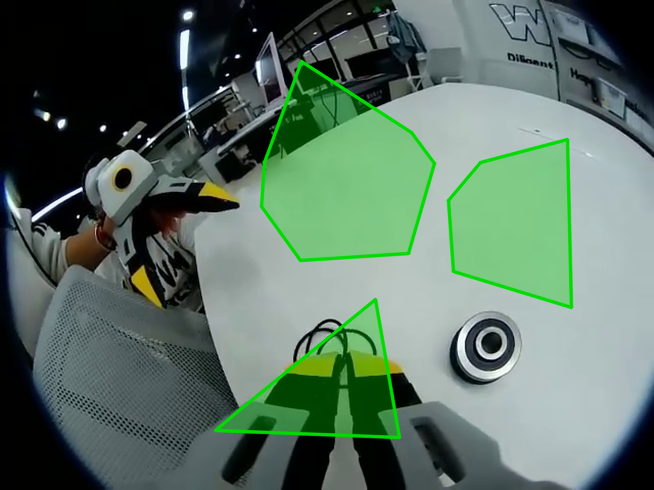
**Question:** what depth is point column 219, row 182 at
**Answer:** Roughly 124.6 inches

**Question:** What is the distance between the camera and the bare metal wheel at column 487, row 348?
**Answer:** Roughly 3.4 inches

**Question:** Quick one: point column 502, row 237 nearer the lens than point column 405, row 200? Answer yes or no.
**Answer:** Yes

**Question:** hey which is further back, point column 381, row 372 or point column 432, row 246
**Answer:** Point column 432, row 246

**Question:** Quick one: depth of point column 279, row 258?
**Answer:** Roughly 9.1 inches

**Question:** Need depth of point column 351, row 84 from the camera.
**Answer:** Roughly 67.6 inches

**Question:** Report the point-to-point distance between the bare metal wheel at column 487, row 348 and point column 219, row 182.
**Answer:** Roughly 153.8 inches

